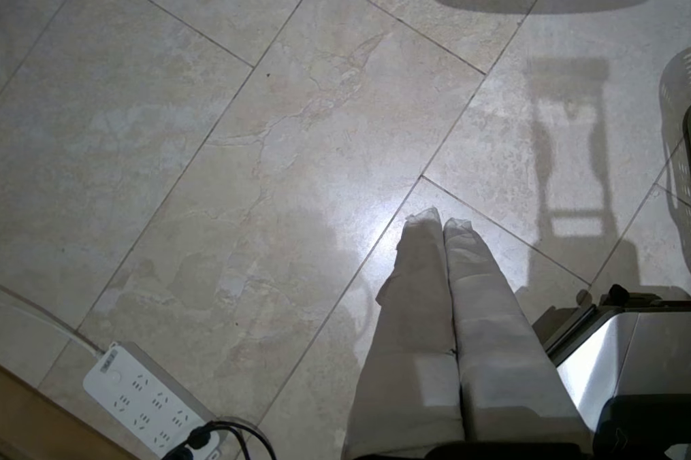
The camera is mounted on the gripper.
[request] If you measured the power strip with a tape, what would you get along its longest side, in cm?
[reply] 18 cm
[request] How much jaw opening does the power strip require, in cm?
[reply] 10 cm
[request] Camera-to-power strip range, in cm?
[reply] 69 cm
